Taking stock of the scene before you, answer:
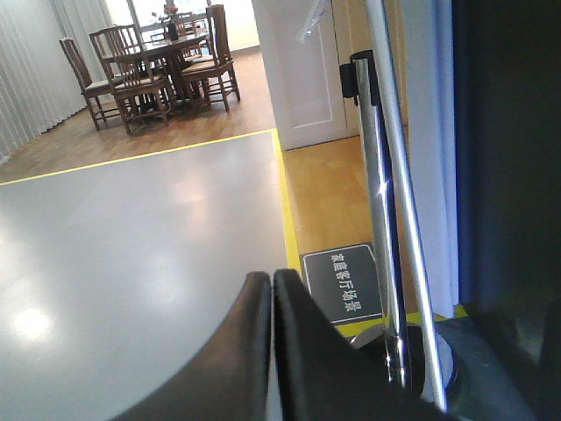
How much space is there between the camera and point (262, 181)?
2771mm

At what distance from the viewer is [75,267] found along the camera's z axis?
7.287 feet

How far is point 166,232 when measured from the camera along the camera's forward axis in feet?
7.798

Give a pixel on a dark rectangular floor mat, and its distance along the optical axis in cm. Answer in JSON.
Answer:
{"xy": [344, 283], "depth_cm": 163.8}

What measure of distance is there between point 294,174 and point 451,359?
5.042 feet

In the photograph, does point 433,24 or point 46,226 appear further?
point 46,226

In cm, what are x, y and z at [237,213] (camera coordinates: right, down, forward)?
(-18.8, 13.2, 245.5)

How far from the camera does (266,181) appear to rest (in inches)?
108.36

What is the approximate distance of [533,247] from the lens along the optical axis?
2.827 feet

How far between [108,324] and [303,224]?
0.965 meters

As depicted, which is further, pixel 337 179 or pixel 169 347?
pixel 337 179

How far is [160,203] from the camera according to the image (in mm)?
2762

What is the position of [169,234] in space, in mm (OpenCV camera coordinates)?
(-546, 241, 2352)

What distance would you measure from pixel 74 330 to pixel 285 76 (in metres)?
1.896

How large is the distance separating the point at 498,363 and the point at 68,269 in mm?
1935

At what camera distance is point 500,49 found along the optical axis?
32.08 inches

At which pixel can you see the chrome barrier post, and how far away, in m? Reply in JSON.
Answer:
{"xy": [378, 202], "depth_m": 0.938}

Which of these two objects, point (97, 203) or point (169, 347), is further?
point (97, 203)

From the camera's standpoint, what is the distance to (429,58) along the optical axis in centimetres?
92.4
